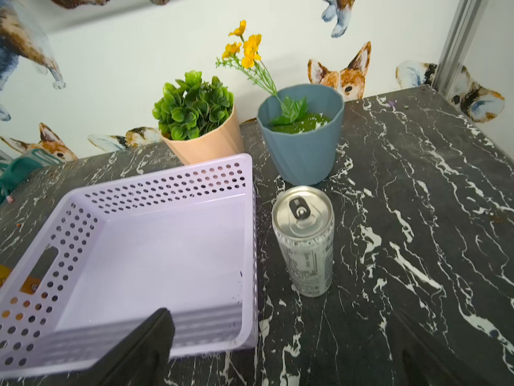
Compute the distance along the gripper's forward axis from the finger tips to the slim silver can. Measure in inches. Digits only.
4.1
So is the slim silver can left of the fingers, or right of them?
right
